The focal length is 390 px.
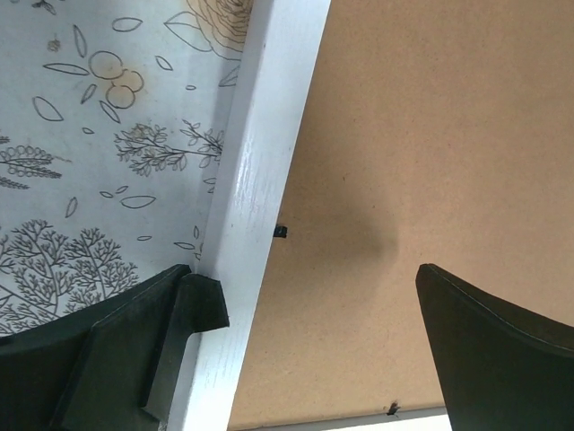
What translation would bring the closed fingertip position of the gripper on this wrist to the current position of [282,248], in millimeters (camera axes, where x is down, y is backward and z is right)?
(-7, -14, -10)

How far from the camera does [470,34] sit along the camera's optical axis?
0.160m

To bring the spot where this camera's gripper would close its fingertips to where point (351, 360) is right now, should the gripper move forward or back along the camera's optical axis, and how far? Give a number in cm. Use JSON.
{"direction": "forward", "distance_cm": 4.5}

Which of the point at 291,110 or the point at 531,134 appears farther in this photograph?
the point at 531,134

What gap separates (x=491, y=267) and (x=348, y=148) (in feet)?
0.371

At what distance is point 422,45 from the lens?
15.4 cm

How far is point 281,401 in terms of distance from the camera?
186 mm

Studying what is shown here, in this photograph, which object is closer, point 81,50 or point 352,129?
point 81,50

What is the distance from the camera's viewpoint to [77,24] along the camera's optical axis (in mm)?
120

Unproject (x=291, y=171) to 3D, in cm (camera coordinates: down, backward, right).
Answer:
(-1.7, -15.3, 0.2)

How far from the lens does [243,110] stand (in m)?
0.131

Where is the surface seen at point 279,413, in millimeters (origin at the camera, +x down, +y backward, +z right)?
(97, -187, -4)

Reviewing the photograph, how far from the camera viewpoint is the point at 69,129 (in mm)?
128

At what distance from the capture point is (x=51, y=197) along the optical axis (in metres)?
0.132

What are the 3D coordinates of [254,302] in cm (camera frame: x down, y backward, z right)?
(3.3, -15.0, -1.2)

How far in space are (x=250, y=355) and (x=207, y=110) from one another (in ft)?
0.349

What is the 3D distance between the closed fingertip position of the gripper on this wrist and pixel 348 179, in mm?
42

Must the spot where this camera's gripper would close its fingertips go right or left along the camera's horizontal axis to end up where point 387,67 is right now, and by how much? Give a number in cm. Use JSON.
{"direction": "right", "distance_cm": 3.3}

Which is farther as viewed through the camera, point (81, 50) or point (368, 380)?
point (368, 380)

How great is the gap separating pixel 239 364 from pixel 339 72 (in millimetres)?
122

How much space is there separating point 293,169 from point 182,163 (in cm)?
4.2

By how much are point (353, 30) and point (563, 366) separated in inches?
5.05

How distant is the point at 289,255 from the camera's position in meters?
0.165

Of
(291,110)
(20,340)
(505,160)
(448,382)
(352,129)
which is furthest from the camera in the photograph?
(505,160)

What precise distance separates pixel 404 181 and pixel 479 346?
0.093m

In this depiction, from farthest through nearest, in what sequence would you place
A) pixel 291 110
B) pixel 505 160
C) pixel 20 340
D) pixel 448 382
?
1. pixel 505 160
2. pixel 291 110
3. pixel 448 382
4. pixel 20 340

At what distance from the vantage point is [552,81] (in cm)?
18.2
